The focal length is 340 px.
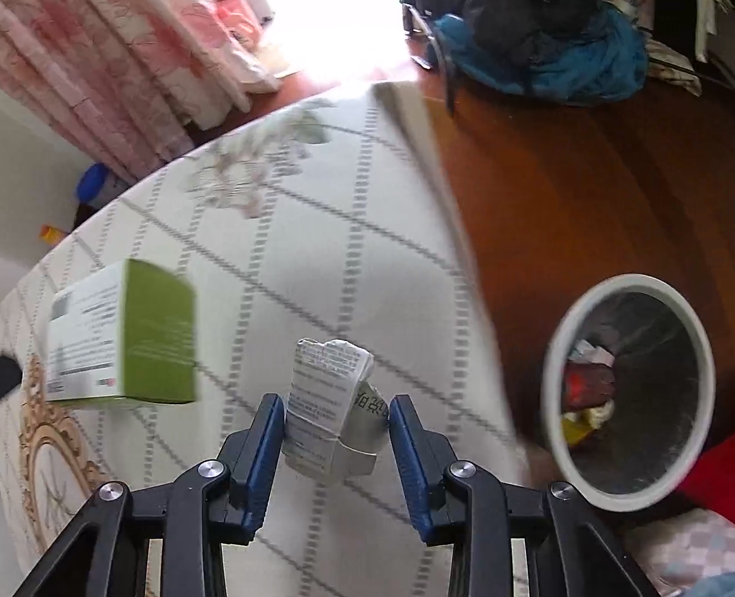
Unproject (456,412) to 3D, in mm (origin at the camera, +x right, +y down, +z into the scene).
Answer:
(42, 52, 148)

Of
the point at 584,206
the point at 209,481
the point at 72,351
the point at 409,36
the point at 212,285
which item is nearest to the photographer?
the point at 209,481

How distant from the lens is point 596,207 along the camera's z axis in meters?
0.613

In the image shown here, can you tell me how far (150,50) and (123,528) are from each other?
1001mm

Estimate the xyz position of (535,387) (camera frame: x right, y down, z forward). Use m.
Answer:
(0.303, 0.153, 0.546)

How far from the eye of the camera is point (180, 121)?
87.3 cm

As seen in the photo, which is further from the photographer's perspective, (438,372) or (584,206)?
(584,206)

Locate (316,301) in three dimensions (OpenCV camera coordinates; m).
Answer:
(-0.026, 0.001, 0.177)

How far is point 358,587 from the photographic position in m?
0.128

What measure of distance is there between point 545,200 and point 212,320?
0.690 metres

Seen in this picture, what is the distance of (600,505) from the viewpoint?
0.791ft

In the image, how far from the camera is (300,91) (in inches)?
34.47

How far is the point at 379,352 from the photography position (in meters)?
0.163

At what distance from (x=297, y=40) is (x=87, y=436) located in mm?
1338

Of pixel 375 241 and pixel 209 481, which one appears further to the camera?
pixel 375 241

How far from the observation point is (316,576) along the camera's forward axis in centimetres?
13.3

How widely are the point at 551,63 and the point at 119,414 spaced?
3.022 feet

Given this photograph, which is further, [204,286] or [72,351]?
[204,286]

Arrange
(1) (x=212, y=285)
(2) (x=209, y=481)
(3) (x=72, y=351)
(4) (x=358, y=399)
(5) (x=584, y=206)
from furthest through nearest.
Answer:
(5) (x=584, y=206) > (1) (x=212, y=285) > (3) (x=72, y=351) > (4) (x=358, y=399) > (2) (x=209, y=481)

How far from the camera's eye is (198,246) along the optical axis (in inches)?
8.05

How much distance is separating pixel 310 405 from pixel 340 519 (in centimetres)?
7.9

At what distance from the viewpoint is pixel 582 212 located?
2.023 ft

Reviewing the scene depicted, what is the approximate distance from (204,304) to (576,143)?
86.2 centimetres
